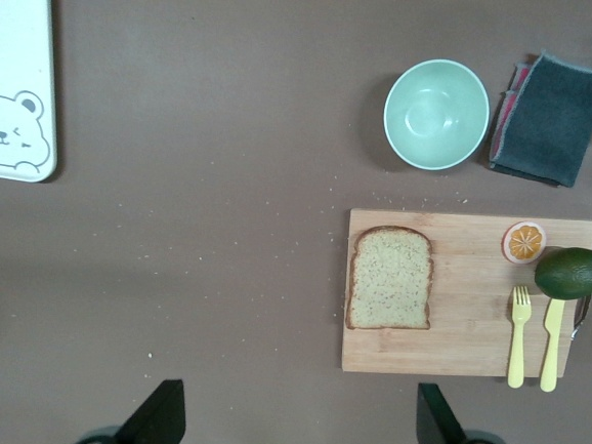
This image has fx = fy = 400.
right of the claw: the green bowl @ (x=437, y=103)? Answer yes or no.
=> yes
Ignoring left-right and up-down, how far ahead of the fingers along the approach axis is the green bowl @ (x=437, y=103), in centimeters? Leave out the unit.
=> 33.7
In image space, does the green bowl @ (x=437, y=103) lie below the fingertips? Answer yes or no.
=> no
